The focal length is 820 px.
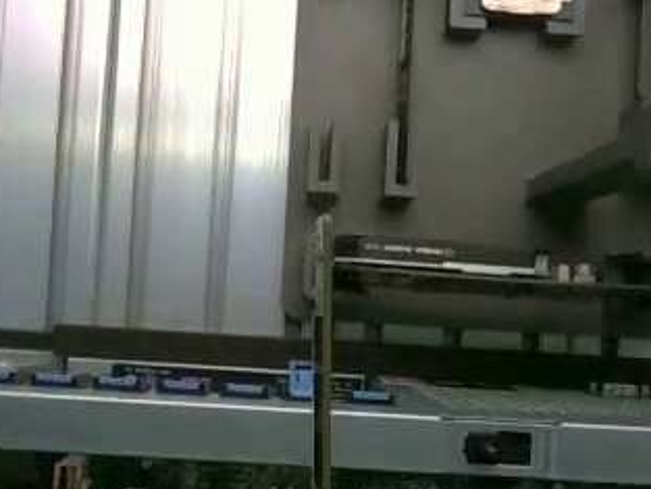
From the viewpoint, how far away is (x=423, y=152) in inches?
16.06

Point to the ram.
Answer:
(323,404)

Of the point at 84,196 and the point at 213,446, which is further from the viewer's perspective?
the point at 84,196

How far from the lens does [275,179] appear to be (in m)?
0.41

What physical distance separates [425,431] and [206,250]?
0.643 feet

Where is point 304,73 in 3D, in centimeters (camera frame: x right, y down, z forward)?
(-1.1, -8.3, 41.1)

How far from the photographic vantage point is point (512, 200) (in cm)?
40.9

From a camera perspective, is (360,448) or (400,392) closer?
(360,448)

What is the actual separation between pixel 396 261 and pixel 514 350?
0.11 metres

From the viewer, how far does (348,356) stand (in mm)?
397

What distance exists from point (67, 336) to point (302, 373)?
15.8 centimetres

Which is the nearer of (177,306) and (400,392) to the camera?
(400,392)

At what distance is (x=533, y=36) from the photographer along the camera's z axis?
0.42m

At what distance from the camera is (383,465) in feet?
0.78

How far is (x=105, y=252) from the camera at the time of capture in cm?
40.4

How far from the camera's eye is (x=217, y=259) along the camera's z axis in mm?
405

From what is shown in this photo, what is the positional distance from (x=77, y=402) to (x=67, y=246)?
186mm

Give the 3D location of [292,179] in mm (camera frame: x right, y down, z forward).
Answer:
(-17, -31, 404)
